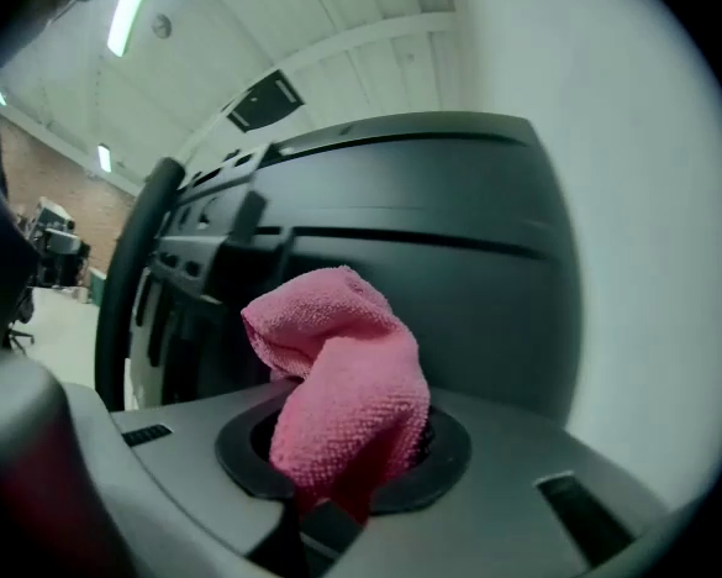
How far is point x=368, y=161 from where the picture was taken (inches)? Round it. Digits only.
8
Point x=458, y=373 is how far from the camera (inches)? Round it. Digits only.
4
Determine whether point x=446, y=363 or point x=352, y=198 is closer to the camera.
point x=446, y=363
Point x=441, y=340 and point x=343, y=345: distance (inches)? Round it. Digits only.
3
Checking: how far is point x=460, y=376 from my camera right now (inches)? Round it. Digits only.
4
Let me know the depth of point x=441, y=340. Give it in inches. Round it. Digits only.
5
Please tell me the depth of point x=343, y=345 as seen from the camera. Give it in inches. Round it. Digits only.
3
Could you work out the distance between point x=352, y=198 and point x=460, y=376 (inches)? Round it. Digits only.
7
